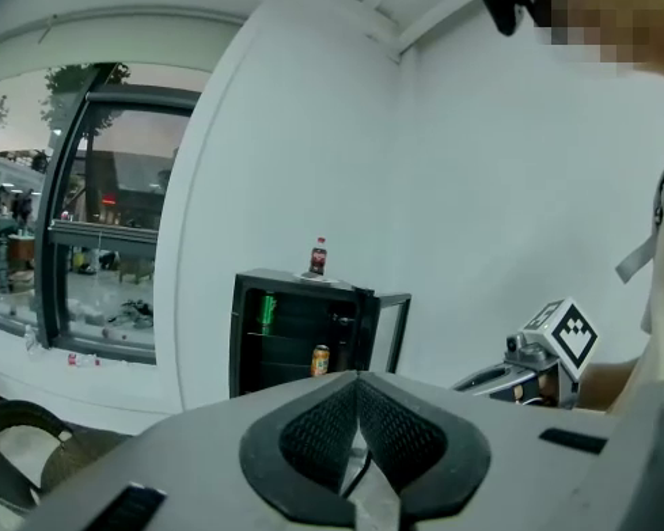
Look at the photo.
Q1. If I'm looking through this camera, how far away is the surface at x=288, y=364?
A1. 0.794 metres.

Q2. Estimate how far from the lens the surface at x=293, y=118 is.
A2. 0.903 metres.

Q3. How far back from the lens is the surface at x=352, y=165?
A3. 1.036 metres.

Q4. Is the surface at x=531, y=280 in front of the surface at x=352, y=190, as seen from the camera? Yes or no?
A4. Yes.

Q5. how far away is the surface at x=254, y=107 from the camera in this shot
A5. 0.827 metres.

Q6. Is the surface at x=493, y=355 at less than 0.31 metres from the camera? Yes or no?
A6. No.

